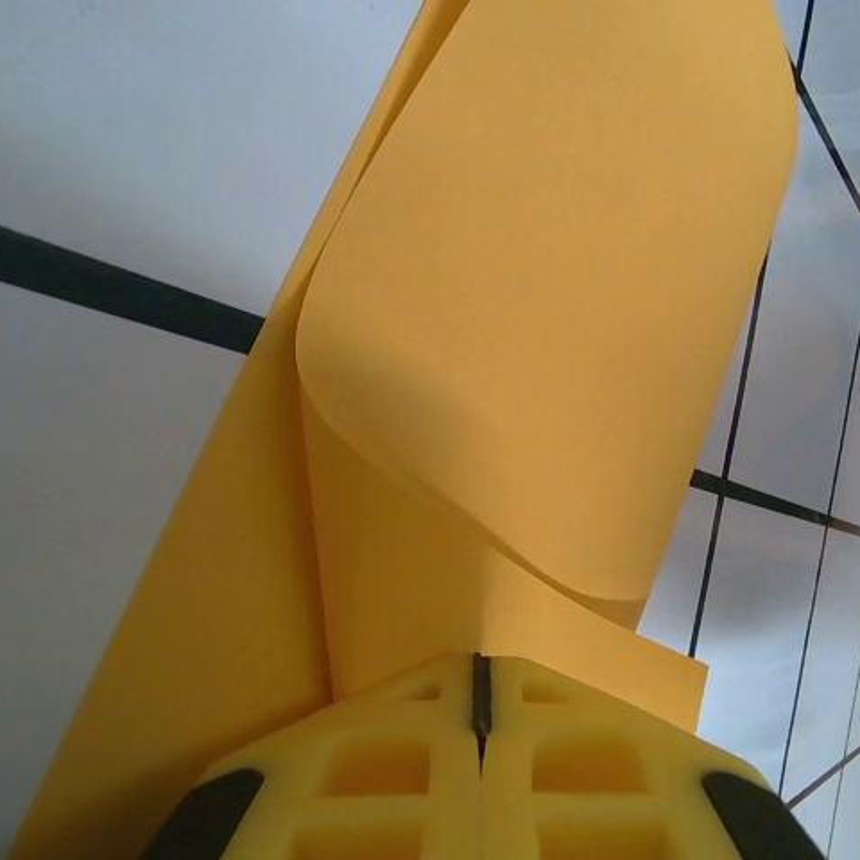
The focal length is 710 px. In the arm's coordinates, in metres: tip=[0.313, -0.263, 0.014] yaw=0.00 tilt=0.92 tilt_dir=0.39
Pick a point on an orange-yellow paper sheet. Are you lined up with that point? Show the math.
Orange-yellow paper sheet: at (481, 377)
Spot straight below the gripper: (449, 678)
Offset right in the image ~ 0.006 m
Offset up in the image ~ 0.041 m
Image right, in the arm's axes = (cos(yaw), sin(yaw)) = (cos(0.00), sin(0.00)) = (1.000, 0.000)
Image up, in the arm's axes = (-sin(yaw), cos(yaw)) = (0.000, 1.000)
Move = offset right * image right + offset up * image up = 0.006 * (1.000, 0.000) + 0.041 * (0.000, 1.000) = (0.006, 0.041) m
New position = tip + move = (0.313, -0.263) + (0.006, 0.041) = (0.319, -0.222) m
Length of the move = sqrt(0.006**2 + 0.041**2) = 0.041 m
Lined up (within 0.02 m)? 0.041 >= 0.02, so no
